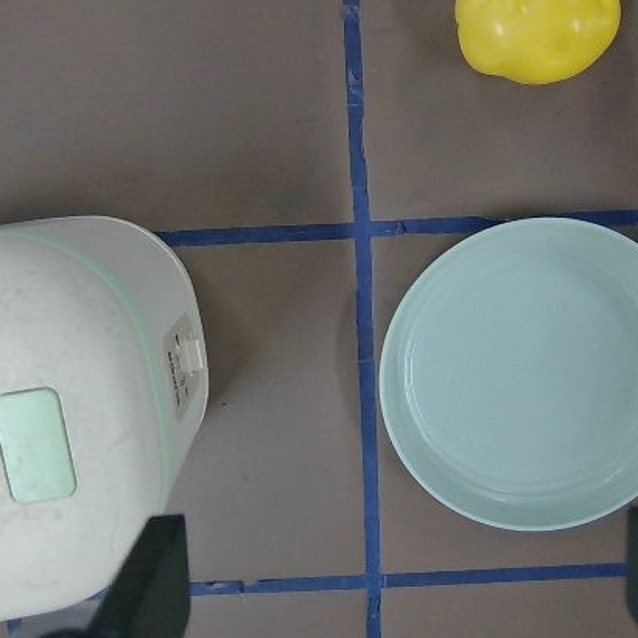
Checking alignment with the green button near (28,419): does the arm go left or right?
left
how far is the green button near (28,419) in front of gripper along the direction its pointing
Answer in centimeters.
approx. 11.8 centimeters
